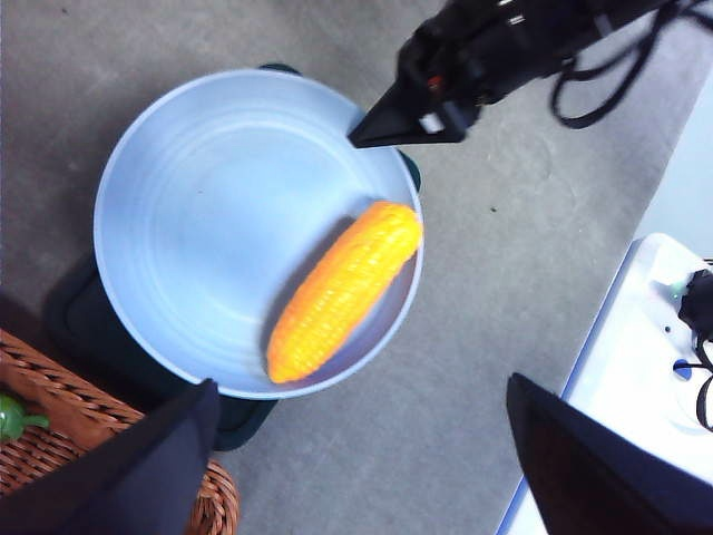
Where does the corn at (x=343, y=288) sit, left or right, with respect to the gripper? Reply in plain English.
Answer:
Horizontally, the corn at (x=343, y=288) is offset from the gripper to the left.
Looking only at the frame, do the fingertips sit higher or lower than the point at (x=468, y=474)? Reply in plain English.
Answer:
The fingertips are higher in the frame.
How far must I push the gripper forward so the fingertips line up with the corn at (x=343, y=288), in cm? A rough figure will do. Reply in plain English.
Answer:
Measured along the approach axis, the fingertips are short of the corn at (x=343, y=288) by 21cm.
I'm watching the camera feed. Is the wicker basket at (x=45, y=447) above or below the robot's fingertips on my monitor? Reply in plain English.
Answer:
The wicker basket at (x=45, y=447) appears below the robot's fingertips in the photo.
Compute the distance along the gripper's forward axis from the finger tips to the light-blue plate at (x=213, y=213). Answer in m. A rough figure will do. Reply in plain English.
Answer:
The along-axis distance from the fingertips to the light-blue plate at (x=213, y=213) works out to 0.25m.
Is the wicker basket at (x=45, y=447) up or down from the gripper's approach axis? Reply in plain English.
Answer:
For pointing at the wicker basket at (x=45, y=447), the required vertical shift in gripper coordinates is down.
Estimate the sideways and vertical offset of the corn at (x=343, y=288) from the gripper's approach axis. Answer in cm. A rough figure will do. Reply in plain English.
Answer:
Aligning the claw with the corn at (x=343, y=288) in the gripper frame takes 2cm left and 6cm down.
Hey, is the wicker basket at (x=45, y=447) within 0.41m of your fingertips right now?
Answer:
yes
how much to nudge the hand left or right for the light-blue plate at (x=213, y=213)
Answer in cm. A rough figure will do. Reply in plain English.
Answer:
To line the gripper up with the light-blue plate at (x=213, y=213), it needs to move 11cm left.
